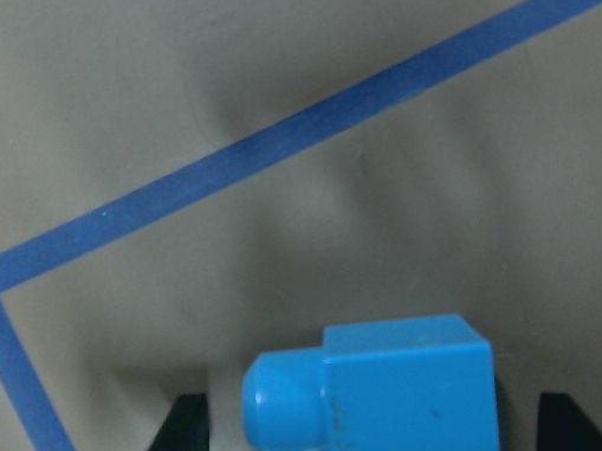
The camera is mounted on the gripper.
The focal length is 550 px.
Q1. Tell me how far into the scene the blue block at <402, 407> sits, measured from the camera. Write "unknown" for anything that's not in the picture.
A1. Approx. 4.7 inches

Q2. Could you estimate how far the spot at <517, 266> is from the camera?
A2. Approx. 5.8 inches

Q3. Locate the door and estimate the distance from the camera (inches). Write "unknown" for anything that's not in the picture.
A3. unknown

